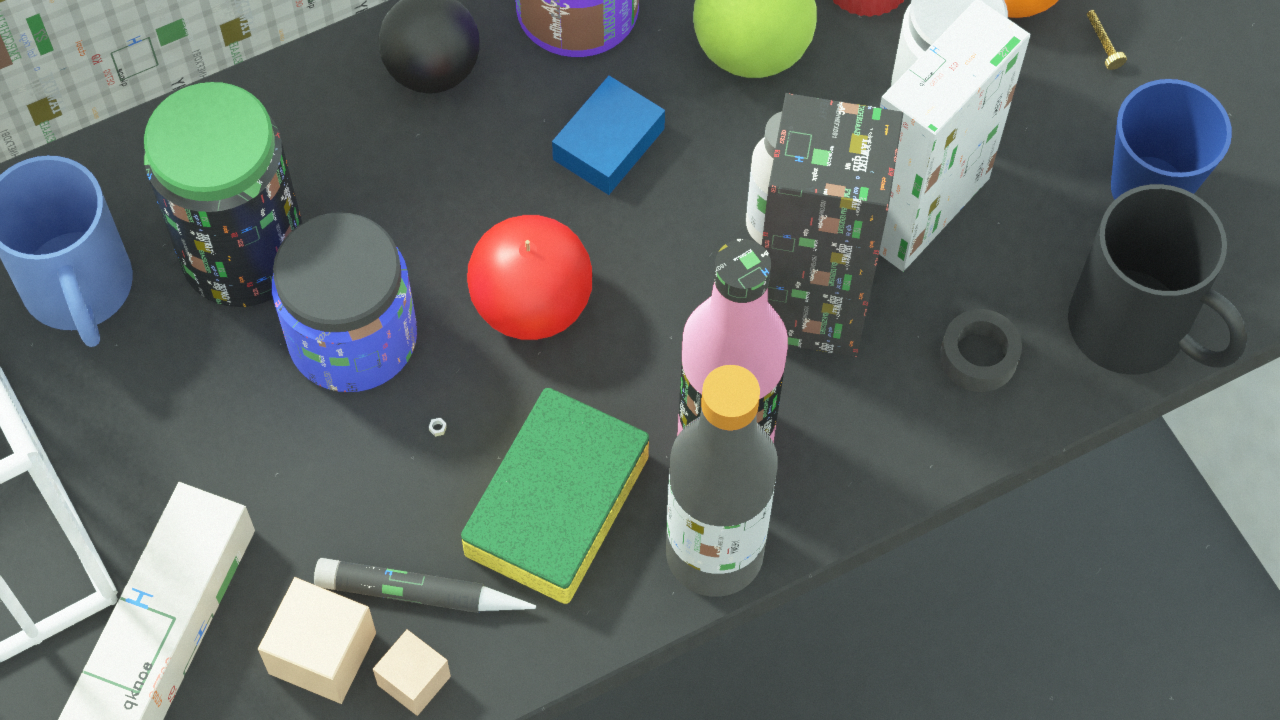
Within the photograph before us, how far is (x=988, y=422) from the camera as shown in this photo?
1448mm

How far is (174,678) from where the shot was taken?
4.445 ft

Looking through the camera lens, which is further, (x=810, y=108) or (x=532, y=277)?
(x=532, y=277)

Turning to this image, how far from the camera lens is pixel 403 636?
135.2 cm

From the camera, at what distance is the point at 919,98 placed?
1.350 meters

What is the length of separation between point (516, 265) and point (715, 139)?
19.7 cm

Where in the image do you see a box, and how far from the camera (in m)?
[949,126], 1.354 m

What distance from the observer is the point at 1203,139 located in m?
1.486

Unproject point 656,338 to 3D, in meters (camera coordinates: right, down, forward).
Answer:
(0.011, -0.014, 1.472)

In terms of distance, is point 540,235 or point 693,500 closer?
point 693,500

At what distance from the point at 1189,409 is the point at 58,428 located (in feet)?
4.158

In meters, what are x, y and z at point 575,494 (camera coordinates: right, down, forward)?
(-0.039, 0.081, 1.390)

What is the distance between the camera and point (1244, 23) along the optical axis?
1.580 meters

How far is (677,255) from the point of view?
4.916 ft

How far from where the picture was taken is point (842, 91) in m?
1.554

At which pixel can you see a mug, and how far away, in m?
(1156, 257), 1.468 m

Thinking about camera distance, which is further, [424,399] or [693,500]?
[424,399]

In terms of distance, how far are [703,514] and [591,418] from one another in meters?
0.152

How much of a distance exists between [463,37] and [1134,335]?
0.470 metres
